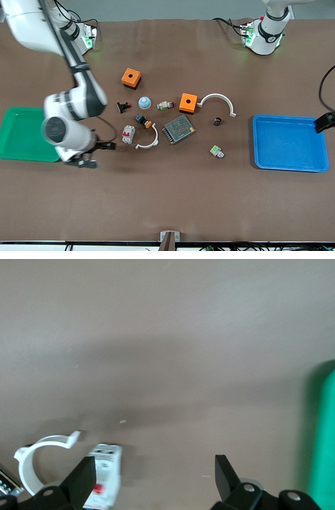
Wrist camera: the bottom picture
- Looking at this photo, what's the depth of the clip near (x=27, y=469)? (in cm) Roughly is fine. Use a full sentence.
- The depth of the clip near (x=27, y=469) is 32 cm.
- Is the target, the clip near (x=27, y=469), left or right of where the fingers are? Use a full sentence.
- Horizontally, the clip near (x=27, y=469) is offset from the gripper to the left.
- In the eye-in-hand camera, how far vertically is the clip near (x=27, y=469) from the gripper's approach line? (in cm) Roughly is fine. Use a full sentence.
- In the eye-in-hand camera, the up/down gap between the gripper's aim and the clip near (x=27, y=469) is 9 cm down.
